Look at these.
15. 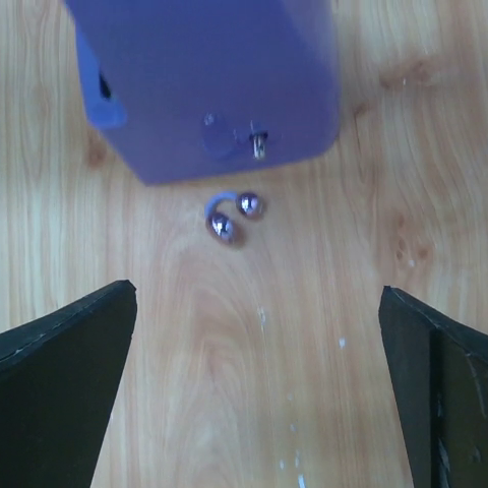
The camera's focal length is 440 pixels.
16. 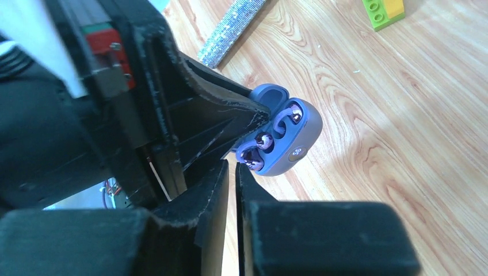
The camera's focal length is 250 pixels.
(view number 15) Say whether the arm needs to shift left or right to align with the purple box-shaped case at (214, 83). left
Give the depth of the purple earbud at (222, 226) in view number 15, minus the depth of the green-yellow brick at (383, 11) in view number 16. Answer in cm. -7.2 cm
